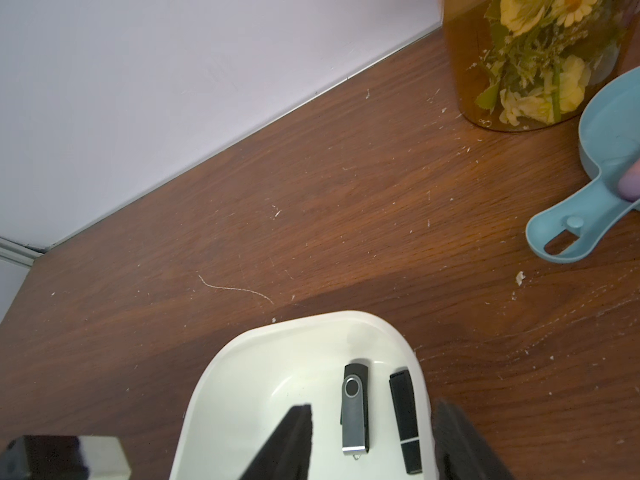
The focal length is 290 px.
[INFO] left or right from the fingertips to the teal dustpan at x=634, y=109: right
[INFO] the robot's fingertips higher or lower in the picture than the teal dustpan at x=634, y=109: lower
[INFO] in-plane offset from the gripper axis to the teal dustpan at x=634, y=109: 22.1 centimetres to the right, 8.5 centimetres up
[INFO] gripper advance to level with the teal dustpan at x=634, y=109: 20.0 centimetres
